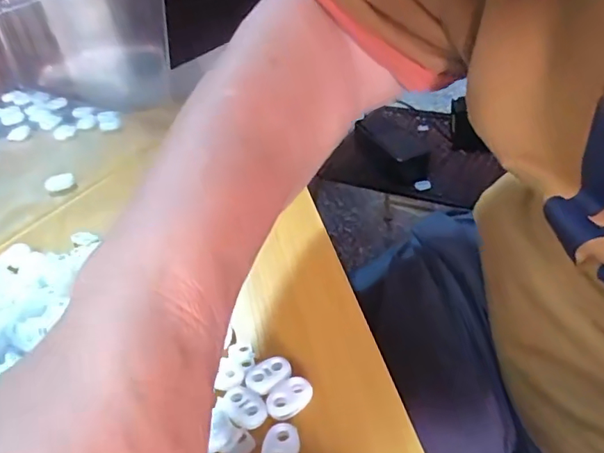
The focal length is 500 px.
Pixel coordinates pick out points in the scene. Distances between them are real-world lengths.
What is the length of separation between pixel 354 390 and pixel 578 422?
0.112m

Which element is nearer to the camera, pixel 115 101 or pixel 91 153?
pixel 91 153

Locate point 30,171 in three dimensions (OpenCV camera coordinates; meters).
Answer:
(-0.232, -0.047, 0.424)

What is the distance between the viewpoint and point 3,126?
514mm

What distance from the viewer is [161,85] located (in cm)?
85.1

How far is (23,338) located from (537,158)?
278 millimetres

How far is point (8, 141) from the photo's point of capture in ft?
1.583

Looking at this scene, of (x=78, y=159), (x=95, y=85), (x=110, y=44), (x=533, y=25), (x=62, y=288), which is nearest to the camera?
(x=533, y=25)

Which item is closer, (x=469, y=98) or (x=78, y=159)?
(x=469, y=98)

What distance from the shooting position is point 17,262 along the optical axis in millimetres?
323

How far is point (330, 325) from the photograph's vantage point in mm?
268

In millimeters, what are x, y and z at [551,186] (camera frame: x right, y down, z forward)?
(127, -20, 257)

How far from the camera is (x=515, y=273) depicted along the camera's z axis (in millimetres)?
293

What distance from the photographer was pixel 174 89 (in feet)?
2.866

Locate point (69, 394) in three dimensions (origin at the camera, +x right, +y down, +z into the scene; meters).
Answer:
(-0.057, 0.042, 0.122)

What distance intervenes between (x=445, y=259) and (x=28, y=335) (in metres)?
0.256

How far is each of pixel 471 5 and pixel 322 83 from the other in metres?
0.072

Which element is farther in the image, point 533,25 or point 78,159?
point 78,159

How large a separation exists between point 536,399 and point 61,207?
0.347 m

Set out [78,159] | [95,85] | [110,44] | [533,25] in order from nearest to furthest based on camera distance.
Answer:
[533,25] < [78,159] < [110,44] < [95,85]

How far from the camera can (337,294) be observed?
28.7 cm

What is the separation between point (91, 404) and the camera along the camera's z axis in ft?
0.392

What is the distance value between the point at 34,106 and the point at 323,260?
1.358ft
